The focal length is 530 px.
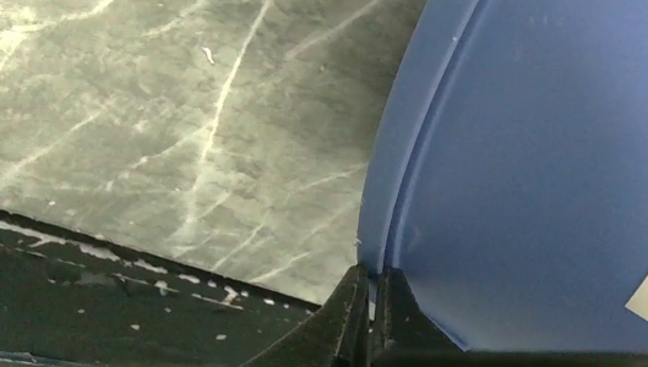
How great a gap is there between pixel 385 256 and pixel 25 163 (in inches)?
5.76

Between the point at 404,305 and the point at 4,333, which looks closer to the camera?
the point at 404,305

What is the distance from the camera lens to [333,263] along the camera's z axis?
278 millimetres

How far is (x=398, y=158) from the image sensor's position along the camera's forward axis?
12.8 centimetres

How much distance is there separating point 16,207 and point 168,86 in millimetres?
73

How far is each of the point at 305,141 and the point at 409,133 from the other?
11.7 cm

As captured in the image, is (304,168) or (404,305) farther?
(304,168)

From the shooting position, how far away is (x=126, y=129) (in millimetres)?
215

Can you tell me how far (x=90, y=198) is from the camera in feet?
0.73

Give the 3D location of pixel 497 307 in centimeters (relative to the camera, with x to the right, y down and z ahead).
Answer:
(5.1, 3.6, 14.9)

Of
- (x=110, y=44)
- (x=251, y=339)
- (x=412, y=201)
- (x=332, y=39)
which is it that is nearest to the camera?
(x=412, y=201)

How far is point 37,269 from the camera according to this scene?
0.751 feet

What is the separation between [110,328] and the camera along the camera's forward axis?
25.2 centimetres

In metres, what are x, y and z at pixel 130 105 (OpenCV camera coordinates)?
(-0.071, -0.029, 0.212)

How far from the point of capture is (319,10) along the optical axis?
0.708 ft

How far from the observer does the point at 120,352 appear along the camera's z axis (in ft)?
0.85

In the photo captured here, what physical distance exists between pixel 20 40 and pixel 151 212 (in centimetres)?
7.7

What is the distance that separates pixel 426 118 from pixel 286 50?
0.350 ft

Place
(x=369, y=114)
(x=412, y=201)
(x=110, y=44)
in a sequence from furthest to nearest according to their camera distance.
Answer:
1. (x=369, y=114)
2. (x=110, y=44)
3. (x=412, y=201)

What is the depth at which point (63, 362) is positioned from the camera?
0.25 m

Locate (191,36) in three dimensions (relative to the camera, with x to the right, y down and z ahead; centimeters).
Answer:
(-4.7, -5.4, 20.6)

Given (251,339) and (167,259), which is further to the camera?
(251,339)

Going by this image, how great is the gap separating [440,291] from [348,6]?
12.7 centimetres
